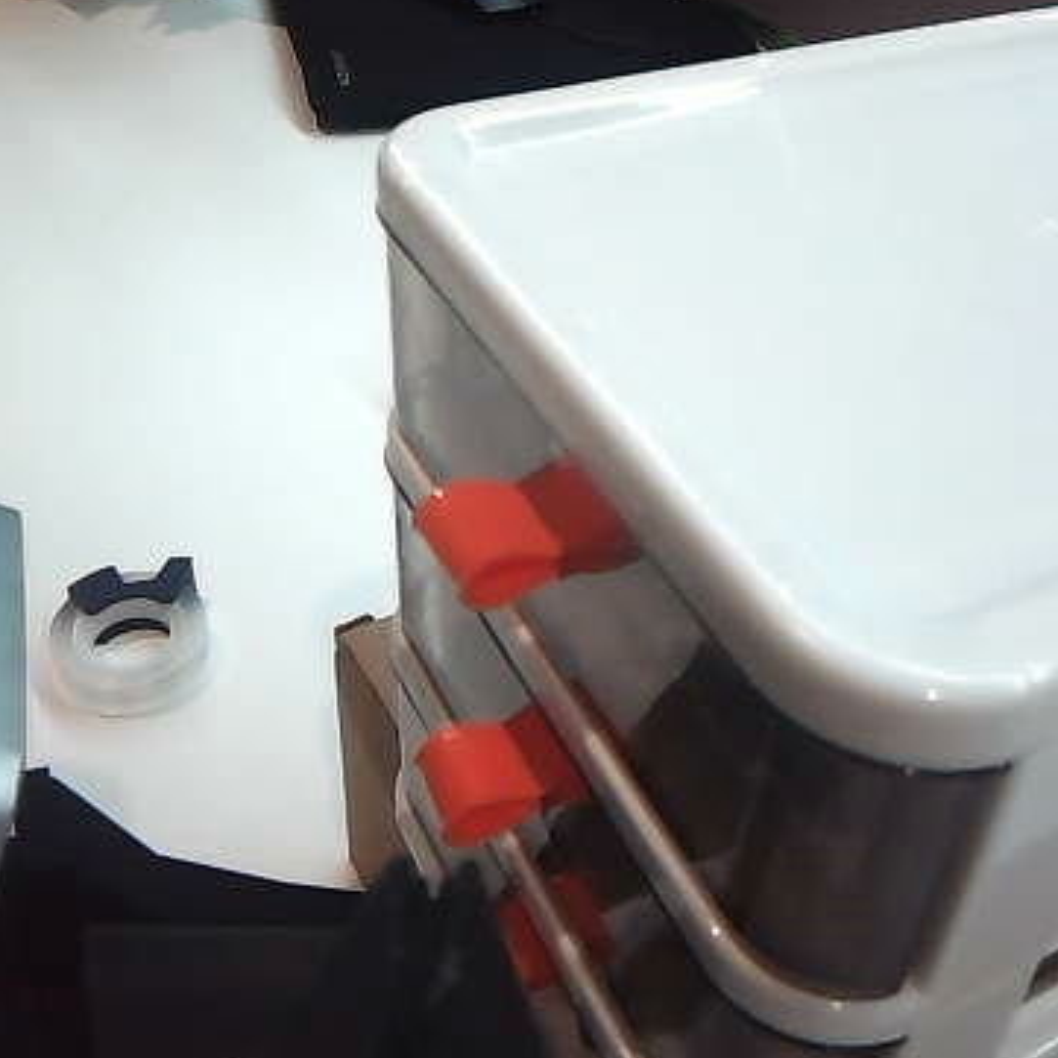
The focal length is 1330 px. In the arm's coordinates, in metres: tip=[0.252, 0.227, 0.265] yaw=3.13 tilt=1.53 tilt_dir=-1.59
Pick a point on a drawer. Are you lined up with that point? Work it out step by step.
Drawer: pixel (930, 405)
Where the gripper would land if lowered vertically: (436, 929)
Gap right in the image ≈ 0.050 m
Gap up in the image ≈ 0.069 m
Image right, in the arm's axes = (cos(yaw), sin(yaw)) = (cos(3.13), sin(3.13)) = (-1.000, 0.012)
Image up, in the arm's axes = (-sin(yaw), cos(yaw)) = (-0.012, -1.000)
Move = gap right * image right + gap up * image up = 0.050 * (-1.000, 0.012) + 0.069 * (-0.012, -1.000) = (-0.051, -0.068) m
New position = tip + move = (0.252, 0.227) + (-0.051, -0.068) = (0.201, 0.159) m
Distance to move = sqrt((-0.051)^2 + (-0.068)^2) = 0.085 m
Lined up (within 0.02 m)? 0.085 >= 0.02, so no
